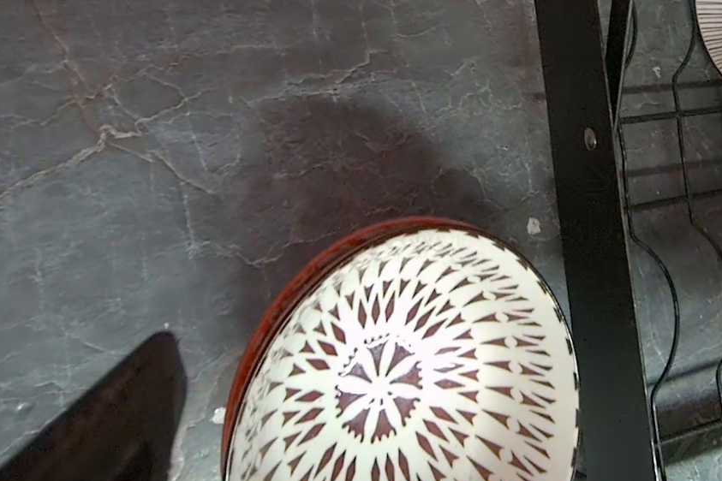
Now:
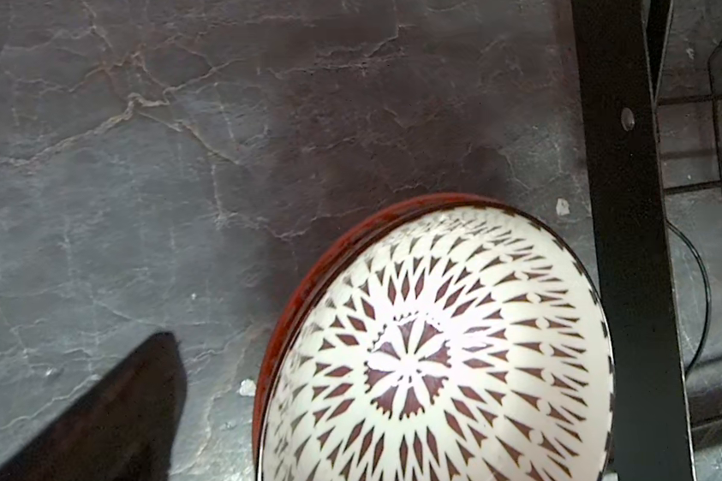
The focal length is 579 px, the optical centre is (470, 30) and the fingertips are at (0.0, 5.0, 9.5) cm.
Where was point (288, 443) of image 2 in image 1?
[256, 469]
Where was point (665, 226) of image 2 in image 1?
[628, 242]
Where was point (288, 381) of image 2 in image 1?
[255, 407]
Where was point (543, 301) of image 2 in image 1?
[511, 320]
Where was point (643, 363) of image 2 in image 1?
[611, 378]
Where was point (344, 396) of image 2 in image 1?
[315, 421]
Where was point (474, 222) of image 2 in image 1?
[441, 244]
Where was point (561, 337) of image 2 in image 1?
[529, 355]
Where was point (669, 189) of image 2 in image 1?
[636, 206]
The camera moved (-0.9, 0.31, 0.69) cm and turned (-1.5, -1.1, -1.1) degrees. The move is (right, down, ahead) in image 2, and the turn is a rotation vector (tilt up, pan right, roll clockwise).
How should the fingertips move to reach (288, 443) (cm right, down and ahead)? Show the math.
Match in image 1: (256, 469)
Lens distortion: small
Corrected for the turn = (256, 469) rotated by (1.5, 1.1, 1.1) degrees = (264, 439)
Disparity in x = 264 − 288 = -24 px
Pixels from centre = 264 − 470 = -206 px
Depth = (focal length × move right − pixels from centre × move ahead) / disparity = (579 × (-0.9) − (-206) × 0.69) / (-24) = (-521.1 − (-142.14)) / (-24) = -378.96 / (-24) = 15.8 cm
Right of the camera ≈ -5.0 cm
Down from the camera ≈ 10.6 cm
Offset = (right, down, depth) − fingertips = (-5.0, 10.6, 15.8) − (0.0, 5.0, 9.5) = (-5.0, 5.6, 6.3) cm
Would the fingertips close on that exact spot? no
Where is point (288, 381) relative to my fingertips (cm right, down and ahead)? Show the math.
Match in image 1: (255, 407)
Lens distortion: small
Corrected for the turn = (255, 407) rotated by (1.5, 1.1, 1.1) degrees = (264, 379)
Disparity in x = 264 − 288 = -24 px
Pixels from centre = 264 − 470 = -206 px
Depth = (focal length × move right − pixels from centre × move ahead) / disparity = (579 × (-0.9) − (-206) × 0.69) / (-24) = (-521.1 − (-142.14)) / (-24) = -378.96 / (-24) = 15.8 cm
Right of the camera ≈ -5.0 cm
Down from the camera ≈ 9.0 cm
Offset = (right, down, depth) − fingertips = (-5.0, 9.0, 15.8) − (0.0, 5.0, 9.5) = (-5.0, 4.0, 6.3) cm
Would the fingertips close on that exact spot? no
